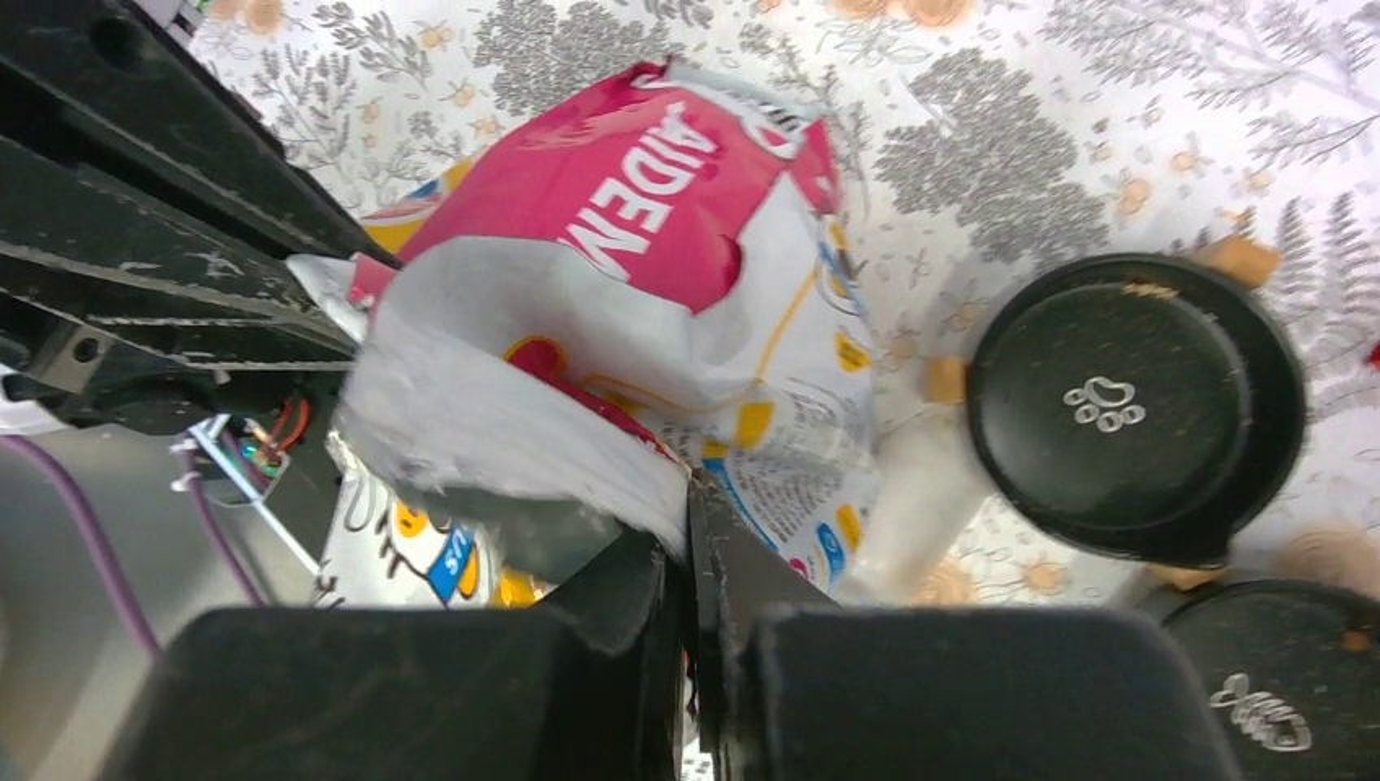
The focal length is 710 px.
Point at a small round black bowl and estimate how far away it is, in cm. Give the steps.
Location: (1138, 405)
Edge pixels: (1089, 547), (1184, 261)
Size in the image = sqrt((1184 - 1089)**2 + (547 - 261)**2) = 301 px
Actual size ~ 13.0 cm
Distance from the camera = focal length * actual size / size in the image = 710 * 13.0 / 301 = 30.7 cm
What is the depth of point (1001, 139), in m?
0.356
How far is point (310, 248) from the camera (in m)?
0.135
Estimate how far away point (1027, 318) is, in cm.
32.4
